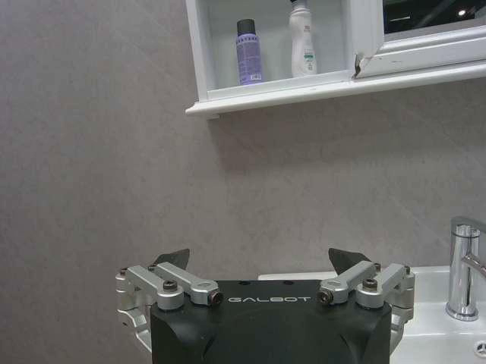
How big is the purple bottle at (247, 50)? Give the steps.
Actual span ≈ 12.0 cm
Edge pixels: (245, 19), (251, 83)
Apparent span = √((251 − 245)² + (83 − 19)²) = 64 px
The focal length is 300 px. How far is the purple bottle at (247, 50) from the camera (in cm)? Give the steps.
Distance = focal length × actual span / apparent span = 300 × 12.0 / 64 = 56.2 cm
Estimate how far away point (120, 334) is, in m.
0.793
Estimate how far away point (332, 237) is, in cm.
64.5
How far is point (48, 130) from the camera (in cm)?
69.5
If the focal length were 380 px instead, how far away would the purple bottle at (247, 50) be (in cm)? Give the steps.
Distance = focal length × actual span / apparent span = 380 × 12.0 / 64 = 71.2 cm
